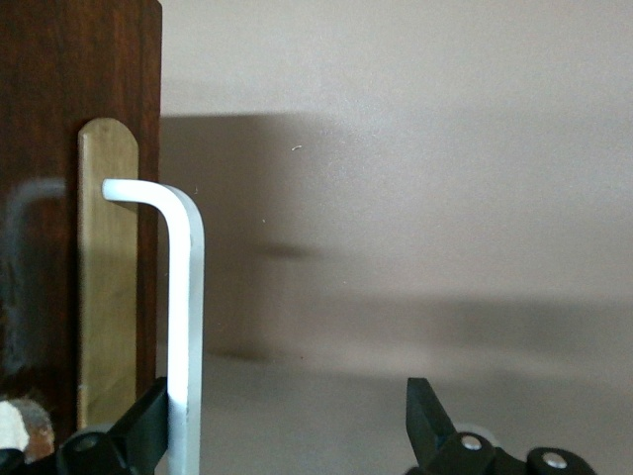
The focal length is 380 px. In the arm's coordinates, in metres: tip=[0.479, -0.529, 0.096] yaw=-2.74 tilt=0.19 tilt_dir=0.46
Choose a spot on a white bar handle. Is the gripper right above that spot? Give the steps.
White bar handle: pixel (185, 228)
Going straight down, the gripper lands at: (332, 316)
Gap right in the image ≈ -0.029 m
Gap up in the image ≈ 0.071 m
Image right, in the arm's axes = (cos(yaw), sin(yaw)) = (cos(-2.74), sin(-2.74)) = (-0.920, -0.391)
Image up, in the arm's axes = (-sin(yaw), cos(yaw)) = (0.391, -0.920)
Move = gap right · image right + gap up · image up = -0.029 · (-0.920, -0.391) + 0.071 · (0.391, -0.920) = (0.054, -0.054) m
Goal = tip + move = (0.479, -0.529) + (0.054, -0.054) = (0.533, -0.583) m
Length of the move = √(0.054² + (-0.054)²) = 0.076 m
Lined up (within 0.02 m)? 0.076 ≥ 0.02, so no
